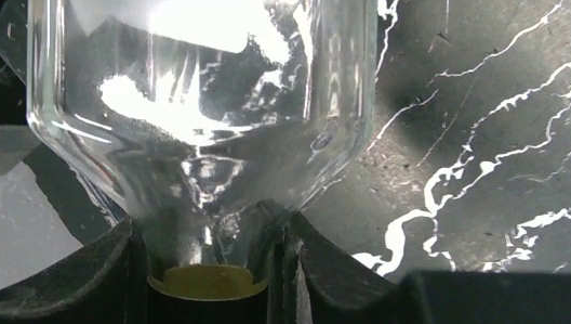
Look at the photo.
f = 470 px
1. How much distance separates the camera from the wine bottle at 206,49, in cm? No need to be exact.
Estimated at 9 cm.
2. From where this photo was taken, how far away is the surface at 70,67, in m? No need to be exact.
I'd estimate 0.09 m.
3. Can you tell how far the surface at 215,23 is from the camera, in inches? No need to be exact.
Around 4 in.
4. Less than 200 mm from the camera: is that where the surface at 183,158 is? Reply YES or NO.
YES
